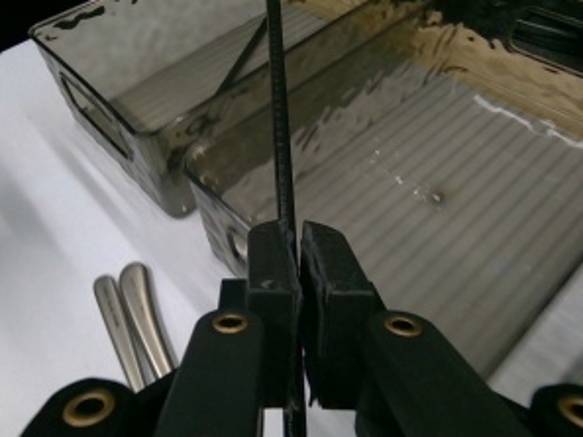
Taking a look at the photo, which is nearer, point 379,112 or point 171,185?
point 171,185

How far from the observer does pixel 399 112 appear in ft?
1.081

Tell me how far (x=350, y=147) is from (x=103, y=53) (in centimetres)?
20.9

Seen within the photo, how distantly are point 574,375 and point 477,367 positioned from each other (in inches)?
1.68

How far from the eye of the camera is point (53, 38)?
0.292 m

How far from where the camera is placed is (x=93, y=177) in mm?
301

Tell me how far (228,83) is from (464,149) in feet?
0.625

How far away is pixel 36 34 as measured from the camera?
11.00 inches

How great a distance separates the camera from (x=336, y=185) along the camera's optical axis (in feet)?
0.946

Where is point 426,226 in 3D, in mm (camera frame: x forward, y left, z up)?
(267, -81, -5)

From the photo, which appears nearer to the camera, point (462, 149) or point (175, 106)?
point (462, 149)

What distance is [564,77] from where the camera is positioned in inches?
12.13

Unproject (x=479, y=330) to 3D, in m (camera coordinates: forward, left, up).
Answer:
(0.229, -0.096, -0.058)

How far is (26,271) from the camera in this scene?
0.838 ft

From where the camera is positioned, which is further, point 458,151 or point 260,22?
point 260,22

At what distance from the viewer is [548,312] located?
0.233m

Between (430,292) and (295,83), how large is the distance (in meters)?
0.150
